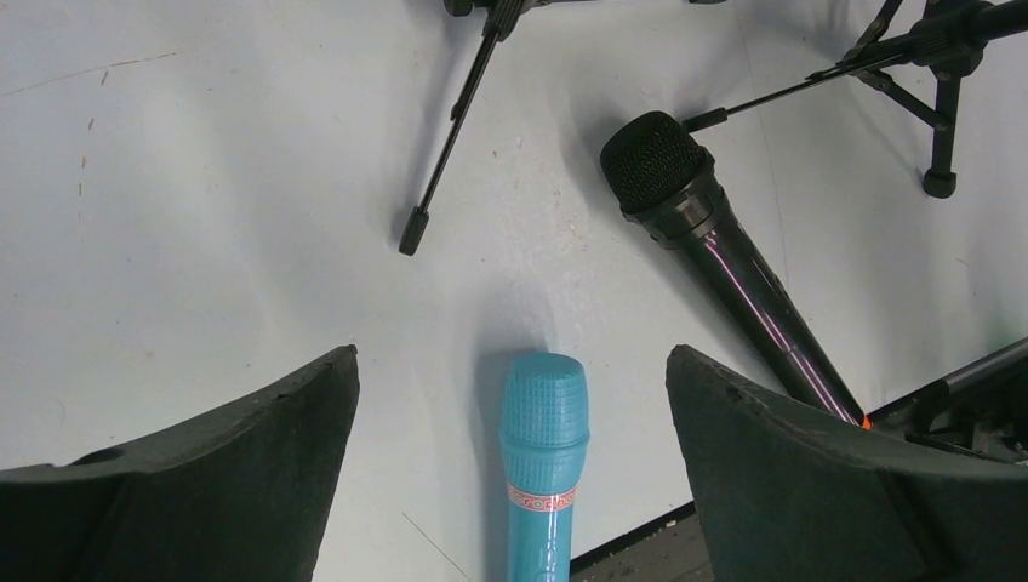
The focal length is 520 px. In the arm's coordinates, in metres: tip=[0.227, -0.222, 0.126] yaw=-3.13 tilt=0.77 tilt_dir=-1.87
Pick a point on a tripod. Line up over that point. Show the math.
Tripod: pixel (943, 43)
Going straight down, the gripper lands at: (447, 297)
Offset right in the picture ≈ 0.229 m
Offset up in the picture ≈ 0.119 m
Picture right, in the arm's axes = (cos(yaw), sin(yaw)) = (cos(-3.13), sin(-3.13)) = (-1.000, -0.012)
Picture up, in the arm's axes = (-sin(yaw), cos(yaw)) = (0.012, -1.000)
Move = offset right × picture right + offset up × picture up = 0.229 × (-1.000, -0.012) + 0.119 × (0.012, -1.000) = (-0.228, -0.122) m
New position = tip + move = (0.227, -0.222) + (-0.228, -0.122) = (-0.001, -0.344) m
Length of the move = √((-0.228)² + (-0.122)²) = 0.259 m
Lined up before the move (within 0.02 m)? 0.259 ≥ 0.02, so no
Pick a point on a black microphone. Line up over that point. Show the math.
Black microphone: pixel (658, 166)
Going straight down, the gripper lands at: (447, 297)
Offset right in the picture ≈ 0.092 m
Offset up in the picture ≈ 0.062 m
Picture right, in the arm's axes = (cos(yaw), sin(yaw)) = (cos(-3.13), sin(-3.13)) = (-1.000, -0.012)
Picture up, in the arm's axes = (-sin(yaw), cos(yaw)) = (0.012, -1.000)
Move = offset right × picture right + offset up × picture up = 0.092 × (-1.000, -0.012) + 0.062 × (0.012, -1.000) = (-0.091, -0.063) m
New position = tip + move = (0.227, -0.222) + (-0.091, -0.063) = (0.136, -0.285) m
Length of the move = √((-0.091)² + (-0.063)²) = 0.111 m
Lined up before the move (within 0.02 m)? 0.111 ≥ 0.02, so no
